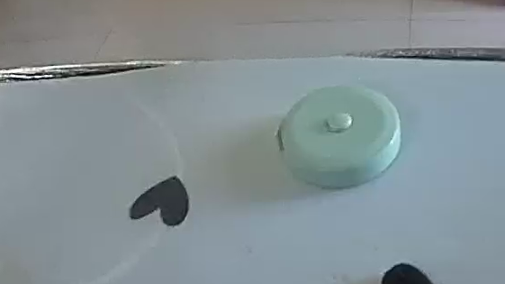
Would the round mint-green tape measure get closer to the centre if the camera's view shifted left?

no

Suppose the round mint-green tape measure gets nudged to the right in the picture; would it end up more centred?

no

